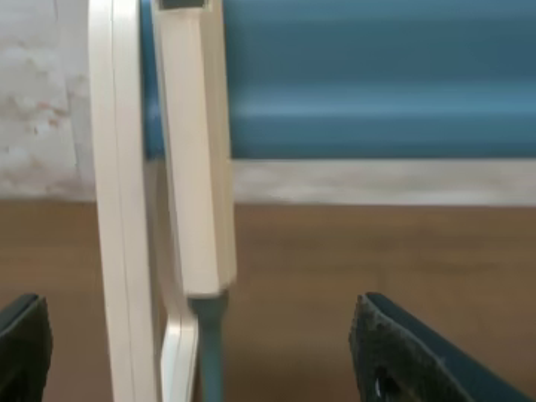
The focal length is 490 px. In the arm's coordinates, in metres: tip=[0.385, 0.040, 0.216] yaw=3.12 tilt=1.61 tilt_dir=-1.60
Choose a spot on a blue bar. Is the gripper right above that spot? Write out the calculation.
Blue bar: at (498, 64)
Going straight down, the gripper lands: below the picture
Gap right in the picture ≈ 0.111 m
Gap up in the picture ≈ 0.105 m
Picture right, in the arm's axes = (cos(yaw), sin(yaw)) = (cos(3.12), sin(3.12)) = (-1.000, 0.022)
Picture up, in the arm's axes = (-sin(yaw), cos(yaw)) = (-0.022, -1.000)
Move = gap right × picture right + gap up × picture up = 0.111 × (-1.000, 0.022) + 0.105 × (-0.022, -1.000) = (-0.113, -0.103) m
Goal = tip + move = (0.385, 0.040) + (-0.113, -0.103) = (0.272, -0.063) m
Distance to move = √((-0.113)² + (-0.103)²) = 0.153 m
Lined up (within 0.02 m)? 0.153 ≥ 0.02, so no
